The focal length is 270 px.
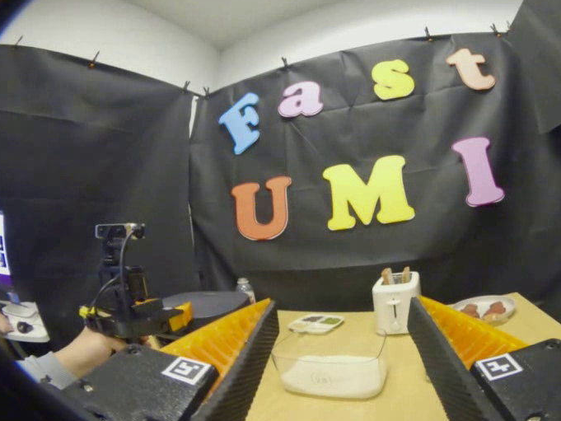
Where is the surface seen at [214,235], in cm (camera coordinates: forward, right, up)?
(133.5, -34.3, -14.4)

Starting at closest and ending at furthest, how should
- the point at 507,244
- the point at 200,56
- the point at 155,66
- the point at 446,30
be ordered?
the point at 507,244 → the point at 446,30 → the point at 155,66 → the point at 200,56

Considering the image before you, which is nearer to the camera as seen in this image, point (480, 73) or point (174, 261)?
point (480, 73)

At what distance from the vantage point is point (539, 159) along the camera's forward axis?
663 millimetres

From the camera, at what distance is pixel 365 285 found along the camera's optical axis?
0.99 metres

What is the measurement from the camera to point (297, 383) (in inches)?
16.73

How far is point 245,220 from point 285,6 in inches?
85.56

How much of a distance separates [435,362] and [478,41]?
162.4cm

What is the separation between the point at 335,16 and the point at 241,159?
1538 mm

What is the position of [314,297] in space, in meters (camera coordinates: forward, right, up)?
(1.071, 0.129, -0.418)

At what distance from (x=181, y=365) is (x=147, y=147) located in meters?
1.47

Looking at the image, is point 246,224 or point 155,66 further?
point 155,66

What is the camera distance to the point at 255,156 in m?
1.32

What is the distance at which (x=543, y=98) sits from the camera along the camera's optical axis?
0.59m

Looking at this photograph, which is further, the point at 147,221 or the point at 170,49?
the point at 170,49

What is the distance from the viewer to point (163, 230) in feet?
4.26

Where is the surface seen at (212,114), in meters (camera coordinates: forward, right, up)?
(1.514, -0.445, 0.657)

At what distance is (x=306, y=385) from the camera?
0.41 metres

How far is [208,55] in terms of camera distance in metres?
2.11

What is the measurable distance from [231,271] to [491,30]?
2209mm

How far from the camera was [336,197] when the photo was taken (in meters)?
1.11

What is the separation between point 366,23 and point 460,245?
69.08 inches

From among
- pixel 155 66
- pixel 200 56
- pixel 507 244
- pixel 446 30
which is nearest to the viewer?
pixel 507 244
